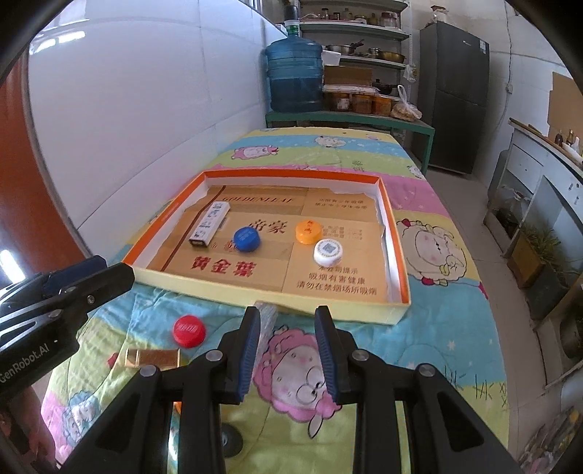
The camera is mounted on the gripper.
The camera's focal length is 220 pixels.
### How much farther away does pixel (211, 147) sit than pixel (281, 311) in centimeters? Roughly is fine.
32

### Need depth of pixel (307, 256) from the camera. Report lengths in centimeters. Roughly is fine.
24

### How far from the camera would you say pixel (215, 226) is in centimeters? Roughly is fine.
27

### Where along the depth axis is pixel (130, 175), counting from the camera in centimeters? Roughly is fine.
28

### What's the distance from my viewpoint to pixel (261, 274) in centimeters? Roughly is fine.
23

### Let me check the distance from pixel (211, 147) to pixel (281, 311). Report lengths in centimeters. Roughly is fine.
50

### Estimate, in the real 3D scene, the distance from pixel (130, 175) to pixel (215, 226). Report lengths in centimeters. Roughly is fine.
19

### what is distance of pixel (291, 383) to the camera
Report lengths in centimeters. Roughly is fine.
15

